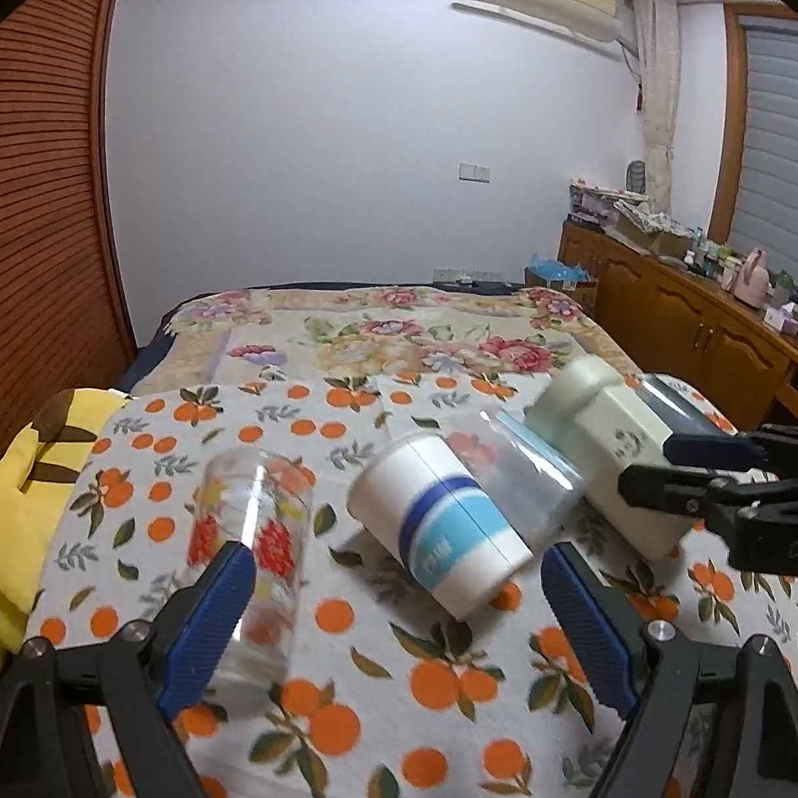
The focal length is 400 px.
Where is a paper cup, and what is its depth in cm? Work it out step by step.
Pixel: (438, 520)
Edges: (375, 454), (502, 586)
Span in pixels = √((502 − 375)² + (586 − 454)²) = 183 px
True span ≈ 8.9 cm
Depth = focal length × true span / span in pixels = 400 × 8.9 / 183 = 19.5 cm
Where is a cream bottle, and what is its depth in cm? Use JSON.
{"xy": [609, 447], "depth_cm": 22.6}
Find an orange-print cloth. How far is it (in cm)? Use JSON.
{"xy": [339, 724], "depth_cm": 15.2}
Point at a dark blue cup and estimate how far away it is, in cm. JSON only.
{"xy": [674, 401], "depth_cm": 28.4}
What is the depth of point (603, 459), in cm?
22.9
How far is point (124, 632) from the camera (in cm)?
6.5
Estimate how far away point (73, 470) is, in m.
0.38
